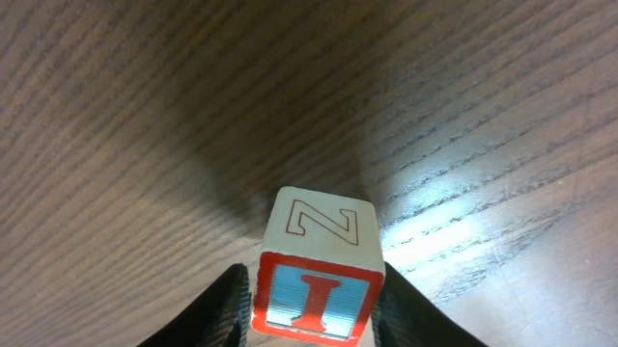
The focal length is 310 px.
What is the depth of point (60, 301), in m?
0.137
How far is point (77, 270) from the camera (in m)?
0.127
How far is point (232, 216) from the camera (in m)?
0.107
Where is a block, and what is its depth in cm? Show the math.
Pixel: (321, 273)
Edges: (260, 256), (383, 280)
Size in pixels = √((383 - 260)² + (280 - 256)²) = 125 px
Physical size ≈ 2.9 cm
Distance from the camera = focal length · physical size / size in pixels = 310 · 2.9 / 125 = 7.2 cm
